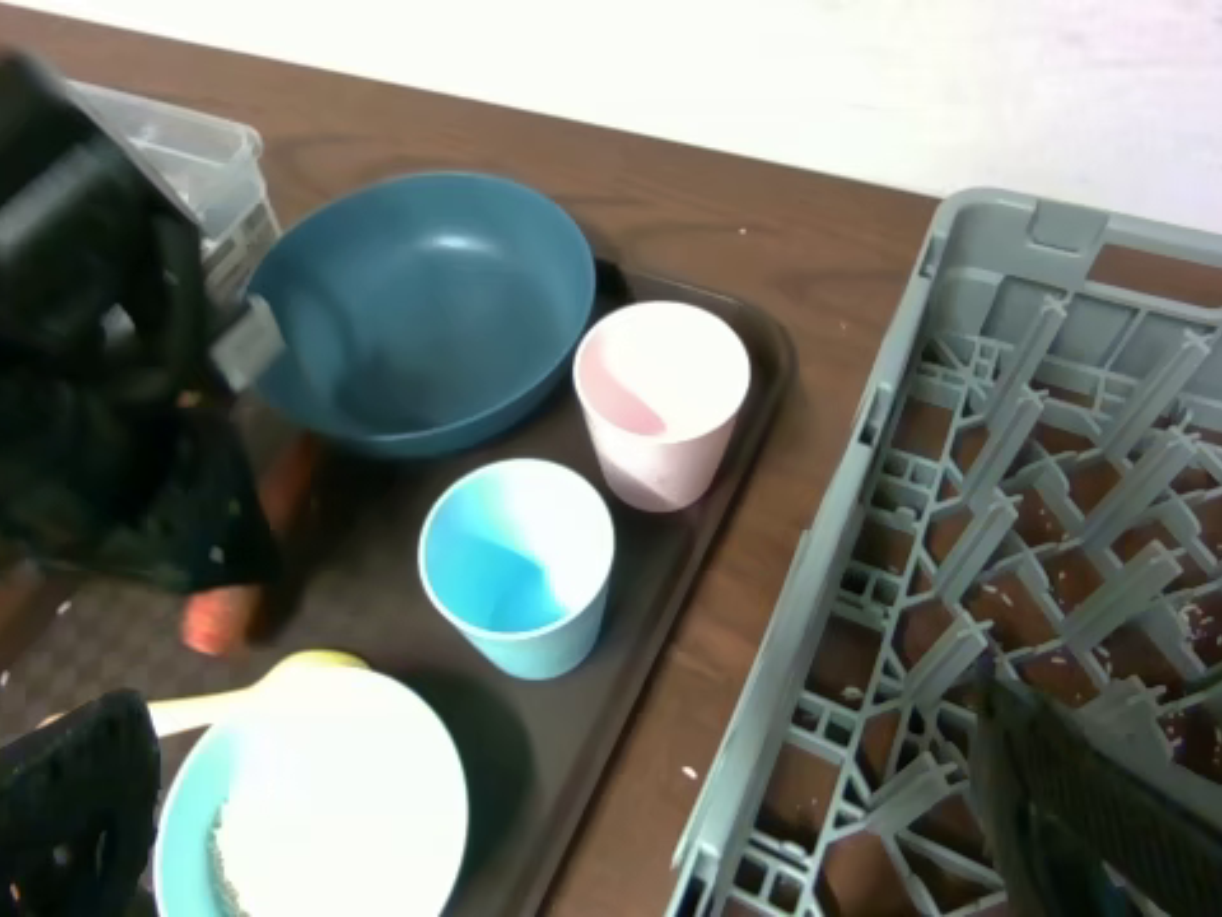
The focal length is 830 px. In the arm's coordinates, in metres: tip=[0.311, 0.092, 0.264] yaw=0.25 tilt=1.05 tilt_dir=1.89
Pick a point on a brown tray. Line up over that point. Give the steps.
Brown tray: at (535, 727)
Spot straight below the gripper: below the picture
Error right in the picture ~ -0.039 m
Error up in the picture ~ 0.087 m
Picture right, in the arm's axes = (cos(yaw), sin(yaw)) = (cos(0.25), sin(0.25)) = (0.969, 0.247)
Picture up, in the arm's axes = (-sin(yaw), cos(yaw)) = (-0.247, 0.969)
Move = error right * picture right + error up * picture up = -0.039 * (0.969, 0.247) + 0.087 * (-0.247, 0.969) = (-0.059, 0.075) m
Target = tip + move = (0.311, 0.092) + (-0.059, 0.075) = (0.252, 0.167) m
Distance to move = sqrt((-0.059)**2 + 0.075**2) = 0.095 m
Lined up to begin with (within 0.02 m)? 0.095 >= 0.02, so no
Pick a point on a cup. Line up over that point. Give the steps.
Cup: at (660, 368)
Spot straight below the gripper: below the picture
Error right in the picture ~ 0.027 m
Error up in the picture ~ 0.232 m
Picture right, in the arm's axes = (cos(yaw), sin(yaw)) = (cos(0.25), sin(0.25)) = (0.969, 0.247)
Picture up, in the arm's axes = (-sin(yaw), cos(yaw)) = (-0.247, 0.969)
Move = error right * picture right + error up * picture up = 0.027 * (0.969, 0.247) + 0.232 * (-0.247, 0.969) = (-0.031, 0.231) m
Target = tip + move = (0.311, 0.092) + (-0.031, 0.231) = (0.280, 0.323) m
Distance to move = sqrt((-0.031)**2 + 0.231**2) = 0.233 m
Lined up to begin with (within 0.02 m)? 0.233 >= 0.02, so no
